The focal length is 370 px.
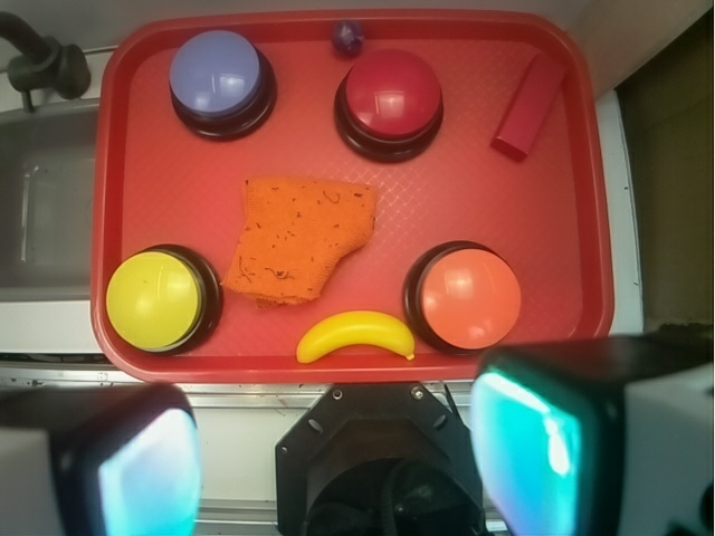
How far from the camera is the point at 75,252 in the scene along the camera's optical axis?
11.78 inches

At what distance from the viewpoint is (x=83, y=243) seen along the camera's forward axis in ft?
0.98

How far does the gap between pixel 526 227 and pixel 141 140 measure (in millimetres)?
321

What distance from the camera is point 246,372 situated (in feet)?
0.87

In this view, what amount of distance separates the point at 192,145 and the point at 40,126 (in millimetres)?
154

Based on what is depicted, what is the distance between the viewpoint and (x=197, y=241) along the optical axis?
28.5cm

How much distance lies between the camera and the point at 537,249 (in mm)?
291

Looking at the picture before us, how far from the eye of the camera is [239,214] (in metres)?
0.29

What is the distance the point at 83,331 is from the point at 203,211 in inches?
5.63

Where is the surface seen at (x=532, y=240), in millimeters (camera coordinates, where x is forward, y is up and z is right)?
(292, 26, 155)

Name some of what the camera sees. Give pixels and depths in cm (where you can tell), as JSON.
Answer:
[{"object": "yellow button", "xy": [161, 298]}, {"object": "cloth", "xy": [301, 237]}, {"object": "banana", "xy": [355, 335], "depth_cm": 26.5}]

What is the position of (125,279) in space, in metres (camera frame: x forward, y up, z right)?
(0.249, -0.004, -0.148)

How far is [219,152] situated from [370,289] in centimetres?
16.3

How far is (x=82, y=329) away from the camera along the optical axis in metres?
0.29

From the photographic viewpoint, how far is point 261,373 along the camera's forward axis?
10.47 inches
